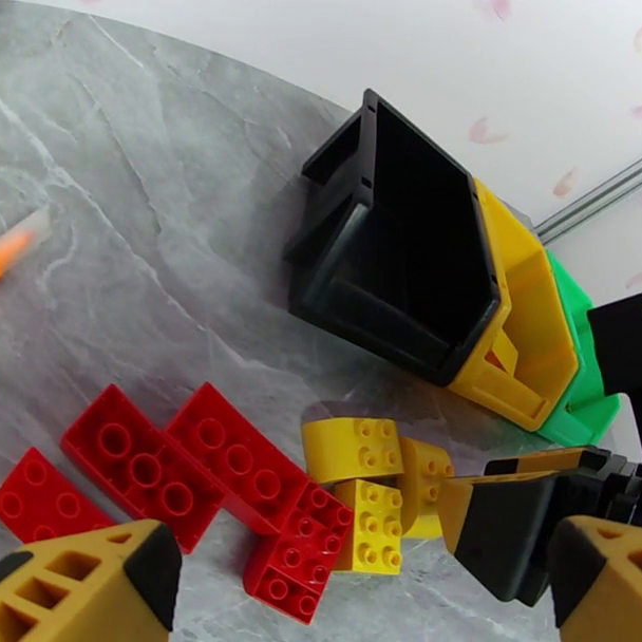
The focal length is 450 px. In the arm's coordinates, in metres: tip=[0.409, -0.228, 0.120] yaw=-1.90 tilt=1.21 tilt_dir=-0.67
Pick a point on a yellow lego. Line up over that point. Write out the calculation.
Yellow lego: pixel (345, 447)
Spot straight below the gripper: (195, 558)
Gap right in the image ≈ 0.065 m
Gap up in the image ≈ 0.066 m
Image right, in the arm's axes = (cos(yaw), sin(yaw)) = (cos(-1.90), sin(-1.90)) = (-0.323, -0.946)
Image up, in the arm's axes = (-sin(yaw), cos(yaw)) = (0.946, -0.323)
Move = gap right × image right + gap up × image up = 0.065 × (-0.323, -0.946) + 0.066 × (0.946, -0.323) = (0.041, -0.083) m
New position = tip + move = (0.409, -0.228) + (0.041, -0.083) = (0.450, -0.311) m
Length of the move = √(0.041² + (-0.083)²) = 0.093 m
Lined up before the move (within 0.02 m)? 0.093 ≥ 0.02, so no
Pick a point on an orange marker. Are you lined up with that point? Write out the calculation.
Orange marker: pixel (14, 244)
Spot straight below the gripper: (195, 558)
Gap right in the image ≈ -0.120 m
Gap up in the image ≈ 0.102 m
Image right, in the arm's axes = (cos(yaw), sin(yaw)) = (cos(-1.90), sin(-1.90)) = (-0.323, -0.946)
Image up, in the arm's axes = (-sin(yaw), cos(yaw)) = (0.946, -0.323)
Move = gap right × image right + gap up × image up = -0.120 × (-0.323, -0.946) + 0.102 × (0.946, -0.323) = (0.135, 0.081) m
New position = tip + move = (0.409, -0.228) + (0.135, 0.081) = (0.544, -0.147) m
Length of the move = √(0.135² + 0.081²) = 0.157 m
Lined up (within 0.02 m)? 0.157 ≥ 0.02, so no
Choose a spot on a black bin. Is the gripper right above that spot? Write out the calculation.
Black bin: pixel (389, 252)
Spot straight below the gripper: (195, 558)
Gap right in the image ≈ 0.116 m
Gap up in the image ≈ 0.242 m
Image right, in the arm's axes = (cos(yaw), sin(yaw)) = (cos(-1.90), sin(-1.90)) = (-0.323, -0.946)
Image up, in the arm's axes = (-sin(yaw), cos(yaw)) = (0.946, -0.323)
Move = gap right × image right + gap up × image up = 0.116 × (-0.323, -0.946) + 0.242 × (0.946, -0.323) = (0.191, -0.188) m
New position = tip + move = (0.409, -0.228) + (0.191, -0.188) = (0.600, -0.416) m
Length of the move = √(0.191² + (-0.188)²) = 0.268 m
Lined up (within 0.02 m)? 0.268 ≥ 0.02, so no
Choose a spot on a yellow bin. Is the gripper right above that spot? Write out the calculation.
Yellow bin: pixel (530, 319)
Spot straight below the gripper: (195, 558)
Gap right in the image ≈ 0.254 m
Gap up in the image ≈ 0.219 m
Image right, in the arm's axes = (cos(yaw), sin(yaw)) = (cos(-1.90), sin(-1.90)) = (-0.323, -0.946)
Image up, in the arm's axes = (-sin(yaw), cos(yaw)) = (0.946, -0.323)
Move = gap right × image right + gap up × image up = 0.254 × (-0.323, -0.946) + 0.219 × (0.946, -0.323) = (0.125, -0.311) m
New position = tip + move = (0.409, -0.228) + (0.125, -0.311) = (0.534, -0.539) m
Length of the move = √(0.125² + (-0.311)²) = 0.335 m
Lined up (within 0.02 m)? 0.335 ≥ 0.02, so no
